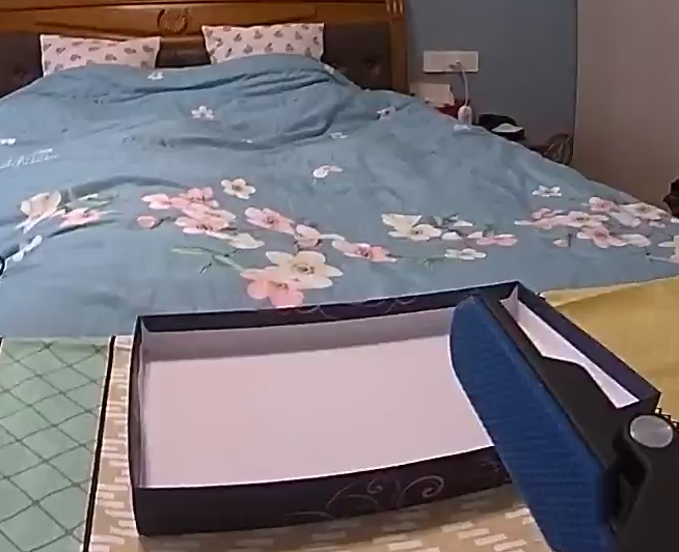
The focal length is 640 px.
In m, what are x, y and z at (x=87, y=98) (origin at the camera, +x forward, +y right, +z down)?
(1.847, -0.790, -0.550)

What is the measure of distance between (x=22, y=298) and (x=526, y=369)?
2.057 feet

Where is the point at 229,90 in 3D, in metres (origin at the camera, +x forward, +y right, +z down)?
(1.973, -0.348, -0.594)

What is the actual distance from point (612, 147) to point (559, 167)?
138.7cm

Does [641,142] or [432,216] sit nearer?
[432,216]

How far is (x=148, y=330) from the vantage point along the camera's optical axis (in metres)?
0.437

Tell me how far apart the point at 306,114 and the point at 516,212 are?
0.918 meters

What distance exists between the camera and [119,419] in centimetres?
37.0

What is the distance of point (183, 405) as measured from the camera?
15.43 inches

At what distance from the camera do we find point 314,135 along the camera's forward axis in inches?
67.68

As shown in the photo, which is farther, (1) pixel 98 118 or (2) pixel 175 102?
(2) pixel 175 102

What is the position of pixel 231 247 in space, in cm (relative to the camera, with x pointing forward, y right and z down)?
(77.8, -13.2, -3.5)

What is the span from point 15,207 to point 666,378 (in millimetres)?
949

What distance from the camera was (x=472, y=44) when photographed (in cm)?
255.5

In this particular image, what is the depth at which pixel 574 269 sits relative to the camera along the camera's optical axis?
83.3 cm

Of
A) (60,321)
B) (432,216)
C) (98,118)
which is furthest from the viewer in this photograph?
(98,118)

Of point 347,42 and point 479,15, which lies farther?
point 479,15

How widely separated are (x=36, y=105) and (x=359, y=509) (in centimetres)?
181.9

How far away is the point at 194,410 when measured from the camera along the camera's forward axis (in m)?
0.387

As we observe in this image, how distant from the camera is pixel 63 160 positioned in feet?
3.605

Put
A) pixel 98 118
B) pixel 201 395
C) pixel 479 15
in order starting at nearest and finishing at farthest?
pixel 201 395 → pixel 98 118 → pixel 479 15

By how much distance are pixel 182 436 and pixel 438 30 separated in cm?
245.3

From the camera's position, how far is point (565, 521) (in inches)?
3.20
